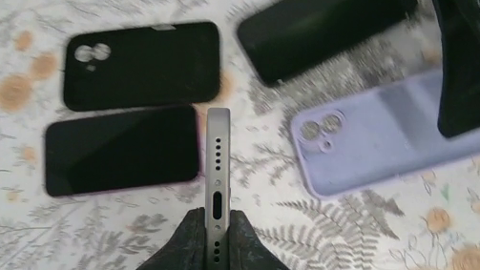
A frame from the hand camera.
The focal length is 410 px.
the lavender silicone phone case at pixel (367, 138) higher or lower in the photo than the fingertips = higher
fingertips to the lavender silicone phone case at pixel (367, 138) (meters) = 0.22
